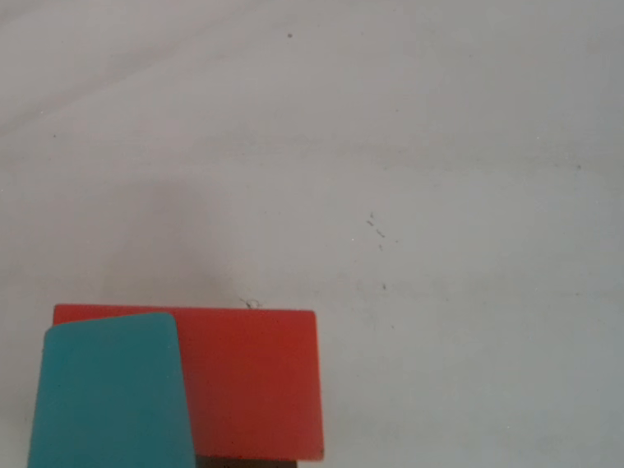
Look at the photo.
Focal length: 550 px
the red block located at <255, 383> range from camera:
126 millimeters
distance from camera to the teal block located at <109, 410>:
101 millimeters
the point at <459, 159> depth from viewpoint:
219 millimeters
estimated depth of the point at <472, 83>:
228 millimeters
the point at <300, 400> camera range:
128 millimeters
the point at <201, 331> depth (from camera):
125 millimeters
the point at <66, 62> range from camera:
195 millimeters
